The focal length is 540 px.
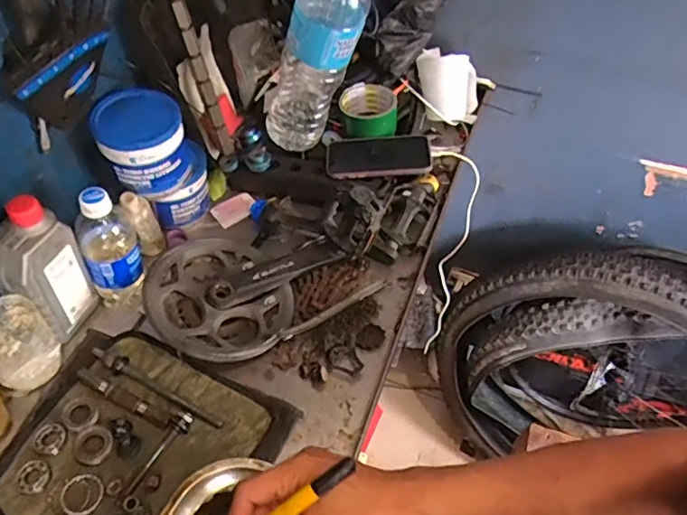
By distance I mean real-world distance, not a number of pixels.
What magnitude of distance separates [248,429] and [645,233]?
0.941 m

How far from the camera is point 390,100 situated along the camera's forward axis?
840mm

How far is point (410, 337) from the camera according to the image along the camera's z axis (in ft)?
4.483

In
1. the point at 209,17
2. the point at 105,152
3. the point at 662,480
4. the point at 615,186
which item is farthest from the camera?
the point at 615,186

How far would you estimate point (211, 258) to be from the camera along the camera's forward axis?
709 mm

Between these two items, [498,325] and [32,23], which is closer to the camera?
[32,23]

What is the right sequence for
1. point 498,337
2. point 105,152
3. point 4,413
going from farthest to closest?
point 498,337, point 105,152, point 4,413

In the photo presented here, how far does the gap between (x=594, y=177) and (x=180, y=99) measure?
80.4 cm

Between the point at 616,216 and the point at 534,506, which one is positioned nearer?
the point at 534,506

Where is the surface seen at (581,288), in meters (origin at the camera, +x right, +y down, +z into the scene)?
(0.471, 0.062, 1.072)

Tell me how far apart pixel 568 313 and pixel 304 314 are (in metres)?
0.682

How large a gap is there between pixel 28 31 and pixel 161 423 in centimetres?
41.1

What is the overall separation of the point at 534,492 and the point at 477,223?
92.4 cm

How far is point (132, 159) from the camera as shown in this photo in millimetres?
632

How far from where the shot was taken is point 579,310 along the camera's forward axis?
112.1cm

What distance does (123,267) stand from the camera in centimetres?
64.9

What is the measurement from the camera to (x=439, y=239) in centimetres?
122.1

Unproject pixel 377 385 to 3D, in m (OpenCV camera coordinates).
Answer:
(0.040, 0.151, 0.641)

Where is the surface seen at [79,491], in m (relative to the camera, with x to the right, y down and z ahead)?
(-0.262, 0.232, 0.537)

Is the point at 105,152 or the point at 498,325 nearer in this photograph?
the point at 105,152

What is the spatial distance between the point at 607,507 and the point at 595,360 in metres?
1.100

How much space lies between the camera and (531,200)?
1167 millimetres

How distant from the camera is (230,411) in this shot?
23.74 inches
